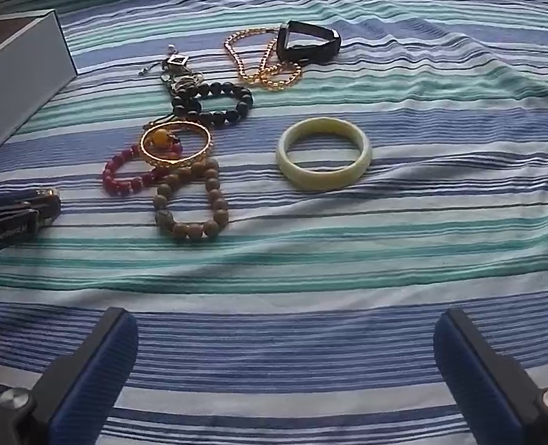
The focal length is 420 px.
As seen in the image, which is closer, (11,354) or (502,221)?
(11,354)

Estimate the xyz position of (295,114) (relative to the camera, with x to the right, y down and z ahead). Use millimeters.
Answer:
(20, -100, 384)

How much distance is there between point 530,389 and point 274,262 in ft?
0.70

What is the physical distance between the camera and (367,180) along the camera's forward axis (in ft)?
1.05

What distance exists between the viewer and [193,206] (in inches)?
12.68

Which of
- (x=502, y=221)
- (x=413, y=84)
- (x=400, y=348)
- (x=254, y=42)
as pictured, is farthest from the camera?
(x=254, y=42)

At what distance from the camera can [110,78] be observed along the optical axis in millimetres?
474

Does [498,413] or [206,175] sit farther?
[206,175]

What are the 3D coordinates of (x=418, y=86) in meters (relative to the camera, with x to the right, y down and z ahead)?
(0.147, -0.136, 0.392)

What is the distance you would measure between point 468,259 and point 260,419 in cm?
17.0

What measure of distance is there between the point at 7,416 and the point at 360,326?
20.8 centimetres

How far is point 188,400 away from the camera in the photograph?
22.5 centimetres

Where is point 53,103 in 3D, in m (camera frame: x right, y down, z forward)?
(-0.276, -0.144, 0.458)

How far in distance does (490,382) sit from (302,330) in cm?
17.1

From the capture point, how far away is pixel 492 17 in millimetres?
501

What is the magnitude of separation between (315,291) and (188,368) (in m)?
0.09

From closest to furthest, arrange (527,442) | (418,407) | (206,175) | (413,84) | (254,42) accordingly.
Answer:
(527,442) < (418,407) < (206,175) < (413,84) < (254,42)

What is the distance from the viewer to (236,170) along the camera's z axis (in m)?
0.34

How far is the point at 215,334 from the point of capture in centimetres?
25.2

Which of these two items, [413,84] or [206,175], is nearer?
[206,175]

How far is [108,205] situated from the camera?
33.4 centimetres

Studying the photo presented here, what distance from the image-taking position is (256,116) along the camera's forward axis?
38.9 centimetres

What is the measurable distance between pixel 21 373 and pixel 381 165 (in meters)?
0.31
